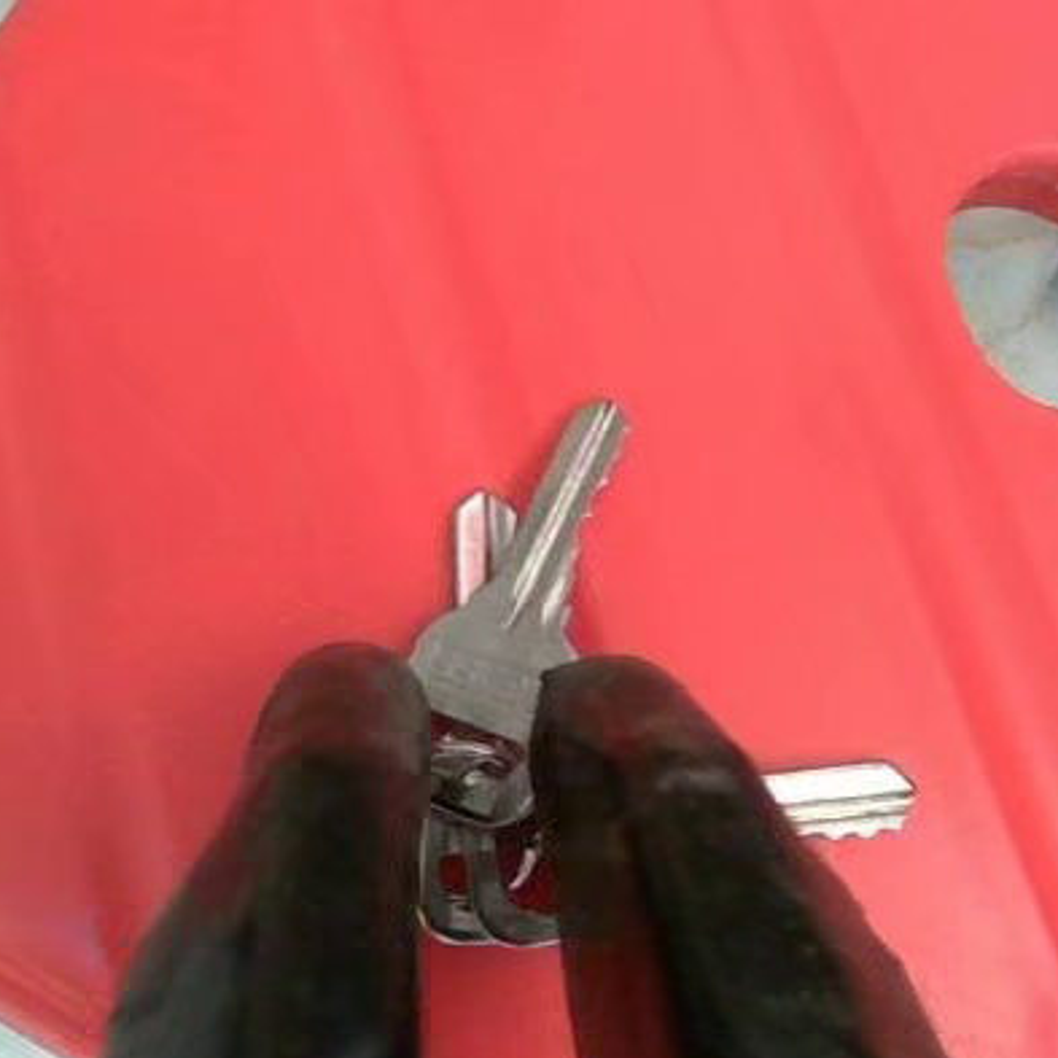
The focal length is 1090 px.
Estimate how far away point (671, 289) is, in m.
0.127
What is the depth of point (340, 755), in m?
0.076
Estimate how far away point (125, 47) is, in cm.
12.8
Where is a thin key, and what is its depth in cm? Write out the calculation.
Position in the image: (480, 660)
Edge pixels: (457, 720), (621, 411)
Size in pixels = √((621 - 457)² + (720 - 411)²) = 350 px
Real size ≈ 3.9 cm
Depth = focal length · real size / size in pixels = 1090 · 3.9 / 350 = 12.1 cm
